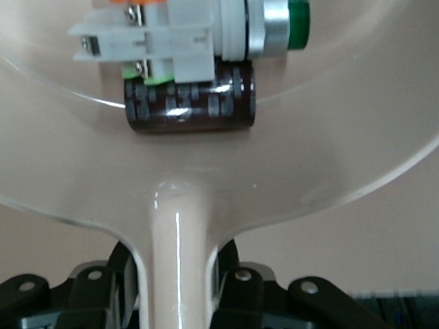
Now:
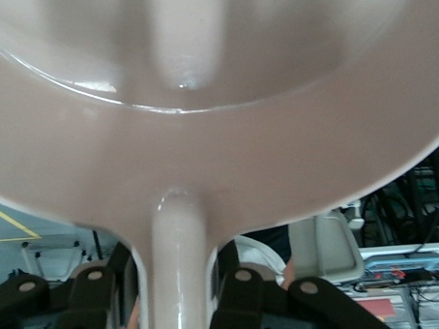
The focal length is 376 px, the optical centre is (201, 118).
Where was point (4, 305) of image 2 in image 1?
on the gripper
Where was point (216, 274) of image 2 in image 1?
moved
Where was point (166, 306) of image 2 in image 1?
moved
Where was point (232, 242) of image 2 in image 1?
on the gripper
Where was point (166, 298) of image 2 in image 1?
moved
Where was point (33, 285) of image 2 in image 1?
on the gripper
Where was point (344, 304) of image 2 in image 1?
on the gripper
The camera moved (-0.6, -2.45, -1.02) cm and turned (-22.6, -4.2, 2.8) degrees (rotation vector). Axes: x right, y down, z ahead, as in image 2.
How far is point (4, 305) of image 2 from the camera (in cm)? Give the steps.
In image 1: it moves with the camera, so can't triangulate
Depth ≈ 10.0 cm
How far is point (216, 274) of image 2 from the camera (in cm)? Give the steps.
In image 1: it moved, so can't triangulate
Depth ≈ 12.7 cm
